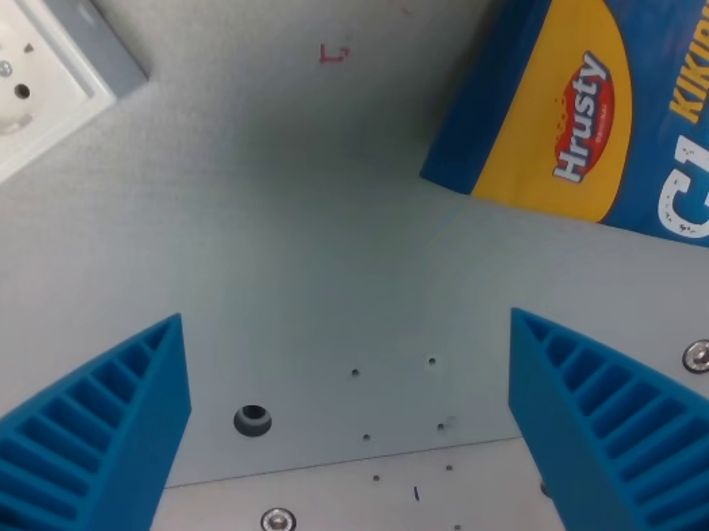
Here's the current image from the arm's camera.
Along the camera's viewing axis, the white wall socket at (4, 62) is 9.7 in out.
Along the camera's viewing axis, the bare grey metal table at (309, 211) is 11.6 in out.
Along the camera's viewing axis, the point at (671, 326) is 12.6 in out.
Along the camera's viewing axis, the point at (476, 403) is 13.1 in out.
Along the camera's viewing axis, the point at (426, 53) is 10.8 in out.
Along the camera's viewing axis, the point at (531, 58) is 10.2 in out.
